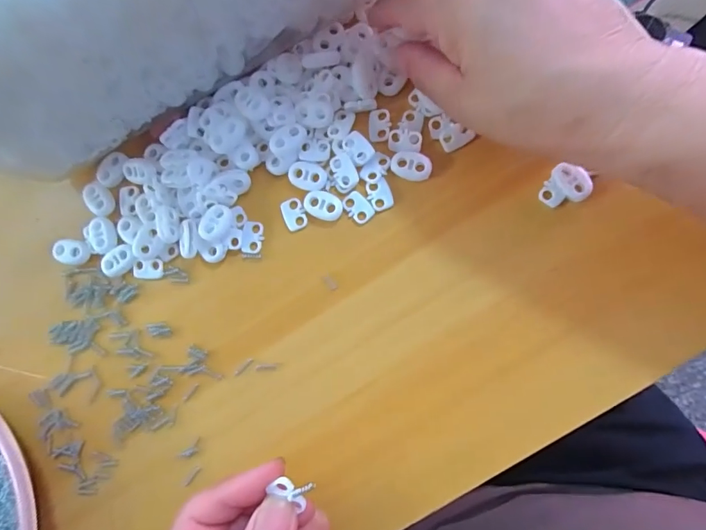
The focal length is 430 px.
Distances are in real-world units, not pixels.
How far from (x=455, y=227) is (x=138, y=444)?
0.217 metres

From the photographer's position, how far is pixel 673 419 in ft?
1.007

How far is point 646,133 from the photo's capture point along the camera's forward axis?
153mm

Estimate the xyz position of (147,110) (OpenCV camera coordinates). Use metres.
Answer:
(-0.114, -0.086, 0.240)

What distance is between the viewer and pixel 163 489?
0.246 metres

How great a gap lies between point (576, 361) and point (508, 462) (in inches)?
2.45

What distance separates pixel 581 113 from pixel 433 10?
0.074m

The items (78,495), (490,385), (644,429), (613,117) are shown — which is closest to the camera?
(613,117)

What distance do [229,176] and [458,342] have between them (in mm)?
156

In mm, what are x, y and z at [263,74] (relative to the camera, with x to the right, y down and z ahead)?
(-50, -107, 242)

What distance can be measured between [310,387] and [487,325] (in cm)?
10.1

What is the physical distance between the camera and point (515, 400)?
0.222m

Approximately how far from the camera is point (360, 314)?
0.774ft

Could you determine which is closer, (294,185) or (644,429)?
(294,185)

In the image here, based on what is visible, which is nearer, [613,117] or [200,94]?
[613,117]

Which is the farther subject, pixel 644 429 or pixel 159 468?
pixel 644 429

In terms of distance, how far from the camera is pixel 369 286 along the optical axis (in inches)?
9.33

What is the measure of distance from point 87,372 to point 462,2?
0.273m

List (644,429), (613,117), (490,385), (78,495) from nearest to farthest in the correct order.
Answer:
(613,117)
(490,385)
(78,495)
(644,429)

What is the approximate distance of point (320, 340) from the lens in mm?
237

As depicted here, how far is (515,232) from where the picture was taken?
0.751ft

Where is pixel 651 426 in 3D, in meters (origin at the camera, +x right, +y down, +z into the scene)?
(0.212, 0.114, 0.301)

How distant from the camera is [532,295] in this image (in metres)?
0.226
